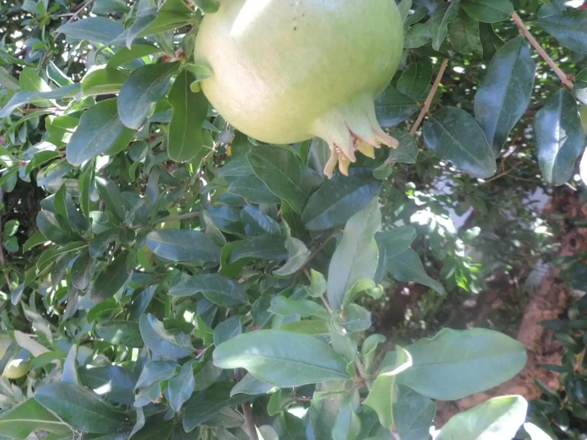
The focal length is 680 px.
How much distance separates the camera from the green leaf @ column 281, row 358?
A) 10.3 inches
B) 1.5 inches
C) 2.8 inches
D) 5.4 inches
A
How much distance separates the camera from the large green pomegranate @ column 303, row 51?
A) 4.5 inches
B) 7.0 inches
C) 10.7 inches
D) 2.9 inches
C
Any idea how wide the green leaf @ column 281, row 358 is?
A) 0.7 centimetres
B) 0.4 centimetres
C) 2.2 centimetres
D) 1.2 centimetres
C
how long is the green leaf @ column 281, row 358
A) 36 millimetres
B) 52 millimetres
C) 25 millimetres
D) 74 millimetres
B
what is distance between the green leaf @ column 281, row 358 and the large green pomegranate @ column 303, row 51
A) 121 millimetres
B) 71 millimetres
A
